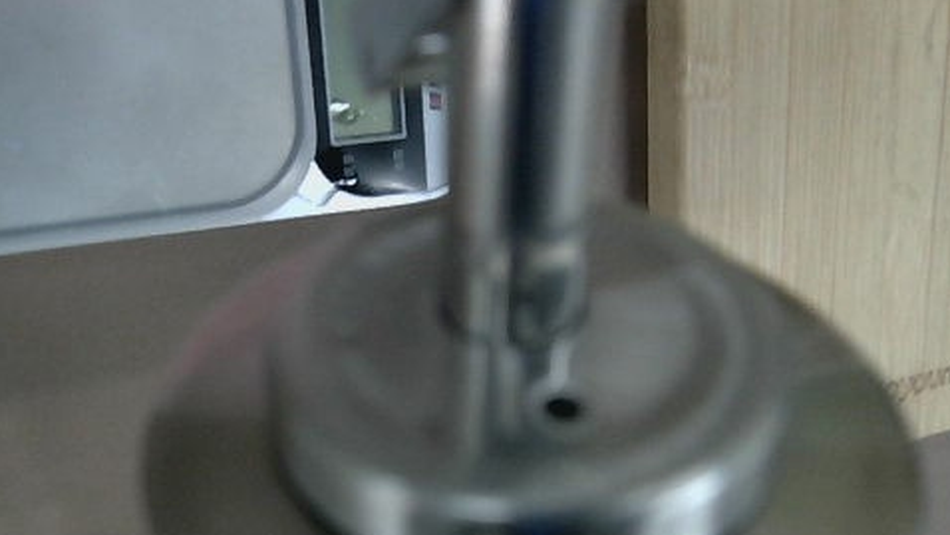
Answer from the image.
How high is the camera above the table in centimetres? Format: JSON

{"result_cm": 25.2}

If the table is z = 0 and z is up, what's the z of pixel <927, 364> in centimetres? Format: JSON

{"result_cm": 1.6}

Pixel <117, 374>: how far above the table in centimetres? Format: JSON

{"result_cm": 0.0}

